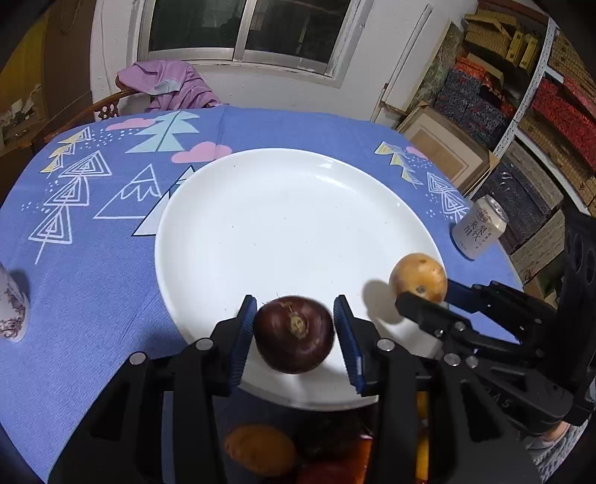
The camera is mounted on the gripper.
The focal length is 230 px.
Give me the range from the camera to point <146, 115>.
It's 11.9 inches away.
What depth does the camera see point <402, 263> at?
Close to 6.8 inches.
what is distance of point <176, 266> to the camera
I'd say 5.4 inches.
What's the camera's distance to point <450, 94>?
Looks like 38.2 inches.
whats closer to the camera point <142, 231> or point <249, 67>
Point <142, 231> is nearer the lens.
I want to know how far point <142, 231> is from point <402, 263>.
roughly 9.0 inches
